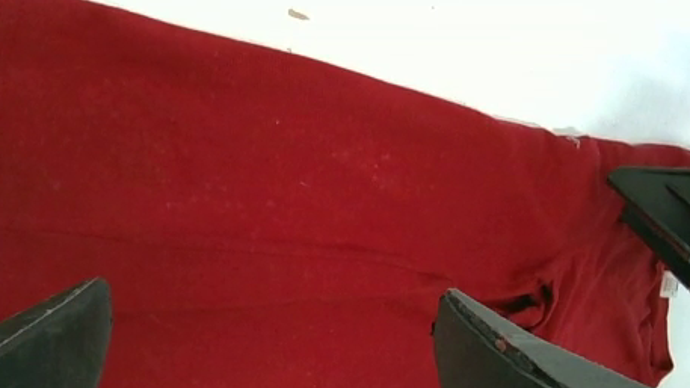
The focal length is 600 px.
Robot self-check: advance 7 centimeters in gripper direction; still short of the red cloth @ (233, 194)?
Yes
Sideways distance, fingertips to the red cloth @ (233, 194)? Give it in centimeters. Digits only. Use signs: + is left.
2.3
